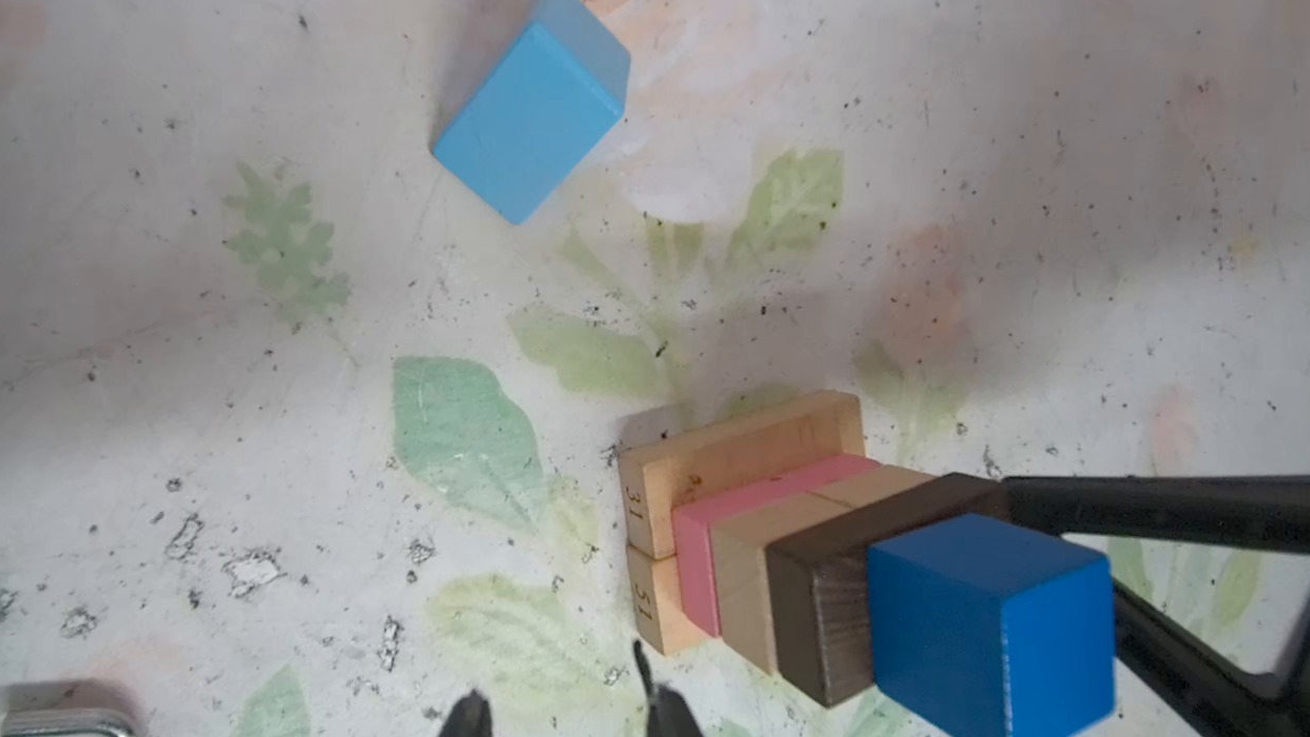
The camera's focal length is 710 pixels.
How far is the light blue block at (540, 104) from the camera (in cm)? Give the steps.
Actual span: about 2.7 cm
Edge pixels: (492, 71), (596, 144)
Span in the image = sqrt((596 - 492)^2 + (144 - 71)^2) = 127 px
Distance = focal length * actual span / span in the image = 710 * 2.7 / 127 = 15.1 cm
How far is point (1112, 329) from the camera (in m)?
0.280
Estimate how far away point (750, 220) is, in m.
0.209
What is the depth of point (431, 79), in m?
0.170
